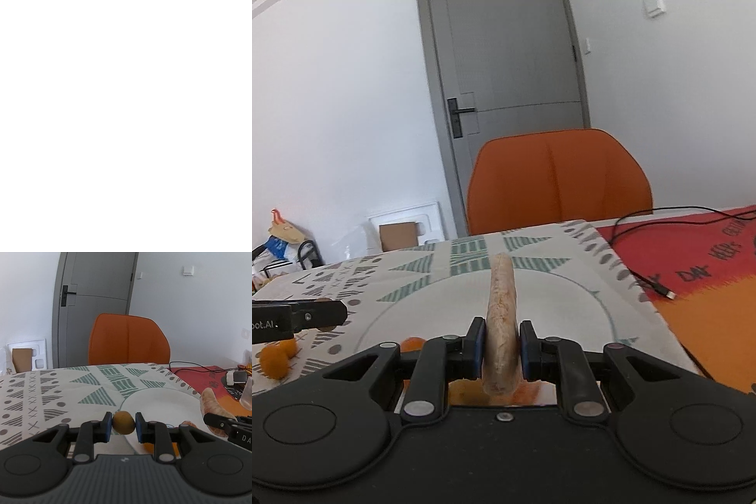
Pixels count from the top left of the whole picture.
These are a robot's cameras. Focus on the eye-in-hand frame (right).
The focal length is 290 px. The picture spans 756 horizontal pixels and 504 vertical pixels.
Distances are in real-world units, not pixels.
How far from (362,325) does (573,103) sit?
1.626 meters

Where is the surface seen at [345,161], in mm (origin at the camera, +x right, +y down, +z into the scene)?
(-965, -556, 1513)

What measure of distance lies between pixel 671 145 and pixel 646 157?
0.628 feet

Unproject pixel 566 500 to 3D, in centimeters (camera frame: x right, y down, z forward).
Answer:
(1.0, 3.9, 3.2)

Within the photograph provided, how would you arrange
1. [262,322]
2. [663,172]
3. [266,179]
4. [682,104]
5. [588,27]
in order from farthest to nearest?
[266,179], [588,27], [663,172], [682,104], [262,322]

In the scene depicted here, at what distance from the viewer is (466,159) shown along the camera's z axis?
5.175 feet

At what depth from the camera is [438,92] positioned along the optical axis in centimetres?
141.0

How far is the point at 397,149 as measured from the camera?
152.7cm

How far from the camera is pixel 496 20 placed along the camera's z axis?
4.147ft

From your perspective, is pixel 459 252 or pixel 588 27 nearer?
pixel 459 252

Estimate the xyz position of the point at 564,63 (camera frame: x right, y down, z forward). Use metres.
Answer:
(0.349, -1.092, 1.393)

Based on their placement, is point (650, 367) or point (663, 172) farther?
point (663, 172)

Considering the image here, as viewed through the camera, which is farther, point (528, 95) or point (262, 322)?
point (528, 95)

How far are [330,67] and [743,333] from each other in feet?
6.779

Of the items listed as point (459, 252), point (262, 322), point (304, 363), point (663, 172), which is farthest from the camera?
point (663, 172)

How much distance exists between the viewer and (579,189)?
0.731 meters

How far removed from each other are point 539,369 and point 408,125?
1678mm

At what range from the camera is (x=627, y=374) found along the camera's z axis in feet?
0.226

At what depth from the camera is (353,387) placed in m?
0.059

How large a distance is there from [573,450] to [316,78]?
80.09 inches

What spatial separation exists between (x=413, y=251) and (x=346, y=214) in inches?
56.98

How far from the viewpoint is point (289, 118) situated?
4.397 ft

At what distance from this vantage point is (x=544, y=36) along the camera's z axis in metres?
1.319
